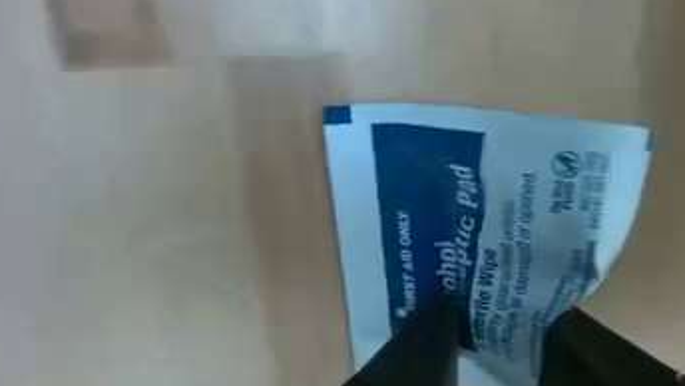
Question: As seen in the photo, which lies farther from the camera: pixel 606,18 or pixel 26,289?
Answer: pixel 26,289

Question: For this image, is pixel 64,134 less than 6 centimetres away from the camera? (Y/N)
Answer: N

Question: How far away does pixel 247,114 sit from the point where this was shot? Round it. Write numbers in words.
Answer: eleven centimetres

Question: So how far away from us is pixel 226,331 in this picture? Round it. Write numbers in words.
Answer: twelve centimetres

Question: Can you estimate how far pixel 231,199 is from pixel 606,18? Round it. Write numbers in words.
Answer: seven centimetres

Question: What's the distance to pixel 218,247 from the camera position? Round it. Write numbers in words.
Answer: eleven centimetres

